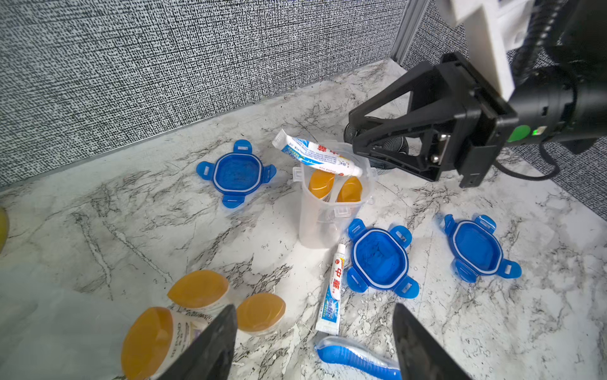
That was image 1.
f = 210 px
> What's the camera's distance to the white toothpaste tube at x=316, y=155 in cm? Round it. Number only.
21
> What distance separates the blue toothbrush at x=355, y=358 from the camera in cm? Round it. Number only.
24
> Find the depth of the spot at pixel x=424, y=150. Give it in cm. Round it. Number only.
17
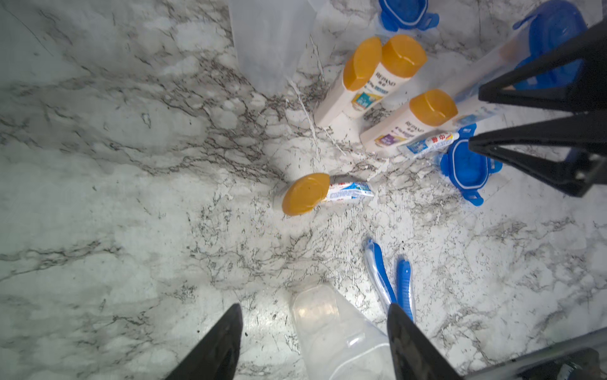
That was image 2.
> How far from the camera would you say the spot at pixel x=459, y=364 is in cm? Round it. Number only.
33
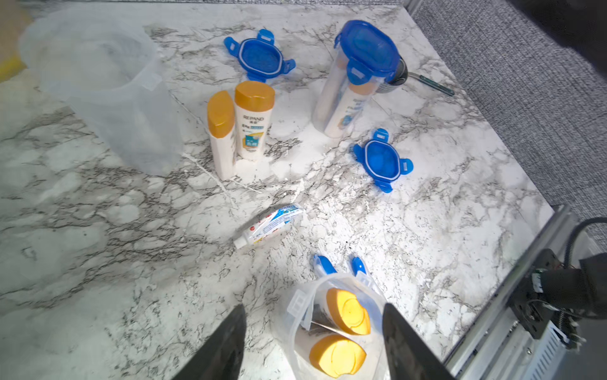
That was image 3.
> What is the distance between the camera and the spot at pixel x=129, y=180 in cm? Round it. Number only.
25
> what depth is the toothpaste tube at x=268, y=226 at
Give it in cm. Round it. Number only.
28
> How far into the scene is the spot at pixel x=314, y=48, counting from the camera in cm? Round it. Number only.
45
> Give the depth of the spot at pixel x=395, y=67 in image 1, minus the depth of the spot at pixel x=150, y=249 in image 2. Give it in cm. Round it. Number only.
37
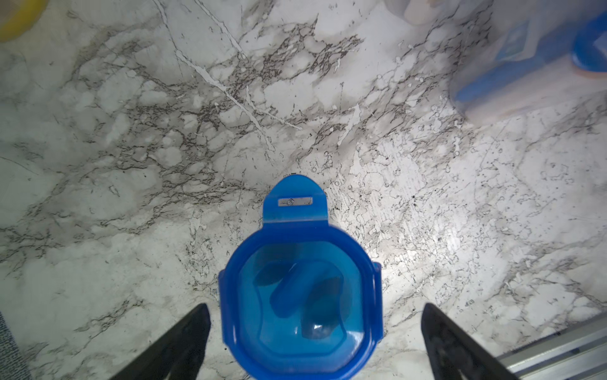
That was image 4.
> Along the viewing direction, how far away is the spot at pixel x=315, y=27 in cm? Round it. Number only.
23
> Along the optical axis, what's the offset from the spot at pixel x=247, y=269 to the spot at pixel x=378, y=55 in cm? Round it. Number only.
12
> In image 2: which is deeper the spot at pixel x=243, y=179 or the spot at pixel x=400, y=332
spot at pixel x=243, y=179
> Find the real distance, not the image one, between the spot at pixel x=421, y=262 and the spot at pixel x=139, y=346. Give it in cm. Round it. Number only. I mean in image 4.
36
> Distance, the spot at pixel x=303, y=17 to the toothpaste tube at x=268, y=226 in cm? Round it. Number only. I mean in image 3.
45
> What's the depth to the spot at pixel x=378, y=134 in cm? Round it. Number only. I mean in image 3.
41
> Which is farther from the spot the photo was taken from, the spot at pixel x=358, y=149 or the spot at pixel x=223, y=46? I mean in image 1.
spot at pixel x=223, y=46
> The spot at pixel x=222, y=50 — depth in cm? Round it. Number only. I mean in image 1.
38
